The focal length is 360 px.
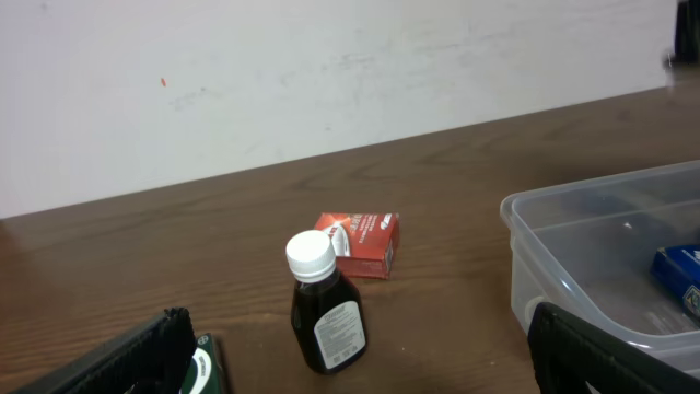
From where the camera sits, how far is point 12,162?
21.81 inches

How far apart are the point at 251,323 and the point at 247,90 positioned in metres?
0.361

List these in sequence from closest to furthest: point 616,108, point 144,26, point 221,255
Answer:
point 221,255, point 144,26, point 616,108

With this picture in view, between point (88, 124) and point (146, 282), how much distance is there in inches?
12.12

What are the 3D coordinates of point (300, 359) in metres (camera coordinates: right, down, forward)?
(-0.042, 0.128, 0.281)

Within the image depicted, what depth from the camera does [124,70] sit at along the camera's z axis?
1.663 ft

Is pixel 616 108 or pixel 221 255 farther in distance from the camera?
pixel 616 108

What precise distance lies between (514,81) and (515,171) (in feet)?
0.659

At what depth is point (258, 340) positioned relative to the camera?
0.302 m

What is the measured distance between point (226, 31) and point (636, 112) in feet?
2.112

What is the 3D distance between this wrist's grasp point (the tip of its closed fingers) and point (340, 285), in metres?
0.142

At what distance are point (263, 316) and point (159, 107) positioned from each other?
39.0 centimetres

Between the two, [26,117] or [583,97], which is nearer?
[26,117]

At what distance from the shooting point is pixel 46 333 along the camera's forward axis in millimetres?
351

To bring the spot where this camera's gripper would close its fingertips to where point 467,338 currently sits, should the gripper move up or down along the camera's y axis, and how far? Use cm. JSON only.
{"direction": "down", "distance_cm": 7.5}

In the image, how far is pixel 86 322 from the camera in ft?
1.162

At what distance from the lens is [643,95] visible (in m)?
0.614

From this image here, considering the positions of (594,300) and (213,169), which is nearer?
(594,300)

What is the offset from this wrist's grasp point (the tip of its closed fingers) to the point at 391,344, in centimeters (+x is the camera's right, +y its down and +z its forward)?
(3.1, 8.2, 18.4)

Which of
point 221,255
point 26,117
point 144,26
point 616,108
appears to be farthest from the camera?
point 616,108

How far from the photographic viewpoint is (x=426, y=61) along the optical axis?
0.552 m

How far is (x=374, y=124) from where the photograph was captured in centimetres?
59.3

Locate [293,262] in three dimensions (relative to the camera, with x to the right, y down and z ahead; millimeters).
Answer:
(-37, 40, 219)

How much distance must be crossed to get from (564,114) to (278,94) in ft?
1.572

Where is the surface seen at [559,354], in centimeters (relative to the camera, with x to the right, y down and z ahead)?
(4.8, 3.6, 8.1)

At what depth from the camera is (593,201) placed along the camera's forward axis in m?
0.264

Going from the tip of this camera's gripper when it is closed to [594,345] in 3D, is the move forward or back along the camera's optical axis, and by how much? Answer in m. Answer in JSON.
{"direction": "back", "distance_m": 0.025}
